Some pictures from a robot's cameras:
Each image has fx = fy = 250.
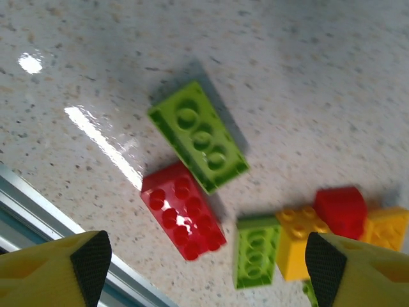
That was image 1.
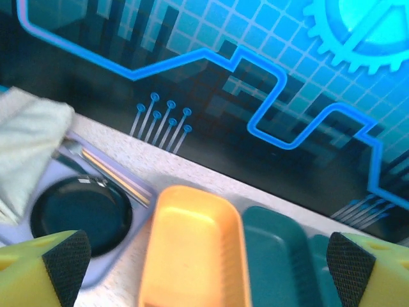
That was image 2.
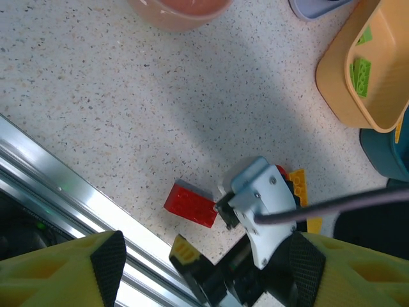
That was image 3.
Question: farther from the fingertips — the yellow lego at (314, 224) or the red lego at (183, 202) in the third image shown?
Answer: the yellow lego

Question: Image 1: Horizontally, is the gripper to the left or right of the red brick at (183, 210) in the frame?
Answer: right

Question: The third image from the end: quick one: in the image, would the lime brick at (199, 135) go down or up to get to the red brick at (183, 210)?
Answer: down

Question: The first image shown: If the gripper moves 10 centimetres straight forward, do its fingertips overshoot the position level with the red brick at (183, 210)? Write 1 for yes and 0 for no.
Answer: 1

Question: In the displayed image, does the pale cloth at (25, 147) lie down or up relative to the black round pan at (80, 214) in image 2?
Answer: up

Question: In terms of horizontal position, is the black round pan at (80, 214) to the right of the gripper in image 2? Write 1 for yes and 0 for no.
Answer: 0

